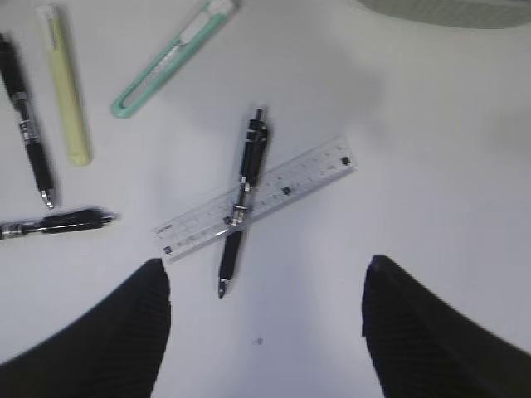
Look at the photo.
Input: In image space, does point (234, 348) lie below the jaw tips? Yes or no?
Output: Yes.
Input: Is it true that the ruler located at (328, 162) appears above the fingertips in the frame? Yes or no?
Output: Yes.
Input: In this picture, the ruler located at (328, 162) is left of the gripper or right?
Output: My answer: right.
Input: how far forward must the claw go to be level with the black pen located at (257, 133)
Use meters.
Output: Estimated 0.191 m.
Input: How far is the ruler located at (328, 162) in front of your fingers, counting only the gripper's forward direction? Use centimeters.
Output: 18.2 cm ahead.
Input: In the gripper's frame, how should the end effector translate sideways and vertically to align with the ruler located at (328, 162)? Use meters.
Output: The gripper should go 0.052 m right and 0.038 m down.
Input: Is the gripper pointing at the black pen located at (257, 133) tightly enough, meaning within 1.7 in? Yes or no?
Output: Yes.
